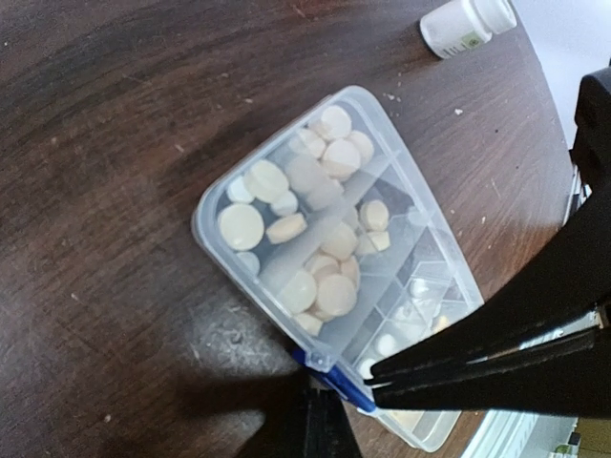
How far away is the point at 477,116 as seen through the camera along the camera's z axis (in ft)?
0.587

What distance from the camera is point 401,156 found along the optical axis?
0.108 meters

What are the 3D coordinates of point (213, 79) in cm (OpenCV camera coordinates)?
(-3.0, -4.7, 8.4)

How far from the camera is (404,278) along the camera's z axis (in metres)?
0.117

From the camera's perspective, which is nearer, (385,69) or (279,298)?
(279,298)

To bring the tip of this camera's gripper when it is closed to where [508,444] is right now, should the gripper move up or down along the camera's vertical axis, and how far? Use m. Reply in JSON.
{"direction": "down", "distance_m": 0.121}

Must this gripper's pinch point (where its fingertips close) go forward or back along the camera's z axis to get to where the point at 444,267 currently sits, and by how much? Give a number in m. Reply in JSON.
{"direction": "forward", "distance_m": 0.035}

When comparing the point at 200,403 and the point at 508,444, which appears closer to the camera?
the point at 200,403

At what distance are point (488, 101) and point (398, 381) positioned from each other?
0.209m

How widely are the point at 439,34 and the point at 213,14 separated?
123 mm

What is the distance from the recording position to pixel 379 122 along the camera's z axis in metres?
0.101

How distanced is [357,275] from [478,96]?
0.166m

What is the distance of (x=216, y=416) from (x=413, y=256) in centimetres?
8.9

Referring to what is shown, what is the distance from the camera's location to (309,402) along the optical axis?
0.279 ft

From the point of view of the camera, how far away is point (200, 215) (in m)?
0.078

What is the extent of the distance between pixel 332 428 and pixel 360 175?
78 mm

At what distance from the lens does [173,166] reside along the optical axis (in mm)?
77

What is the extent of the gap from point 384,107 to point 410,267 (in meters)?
0.067

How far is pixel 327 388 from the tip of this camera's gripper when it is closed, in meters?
0.007

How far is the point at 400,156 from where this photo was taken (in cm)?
10.8

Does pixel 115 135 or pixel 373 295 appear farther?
pixel 373 295

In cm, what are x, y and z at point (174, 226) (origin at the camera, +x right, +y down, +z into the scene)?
(-3.6, -0.3, 7.7)

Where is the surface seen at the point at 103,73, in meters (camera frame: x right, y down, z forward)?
(-0.056, -0.044, 0.065)

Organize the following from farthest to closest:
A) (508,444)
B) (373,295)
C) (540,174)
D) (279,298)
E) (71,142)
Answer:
(540,174) → (508,444) → (373,295) → (279,298) → (71,142)

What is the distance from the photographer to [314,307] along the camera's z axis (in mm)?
93

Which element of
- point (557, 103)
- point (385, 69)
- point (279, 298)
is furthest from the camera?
point (557, 103)

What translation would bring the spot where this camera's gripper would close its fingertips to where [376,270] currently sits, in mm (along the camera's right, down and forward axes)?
(20, -42, 16)
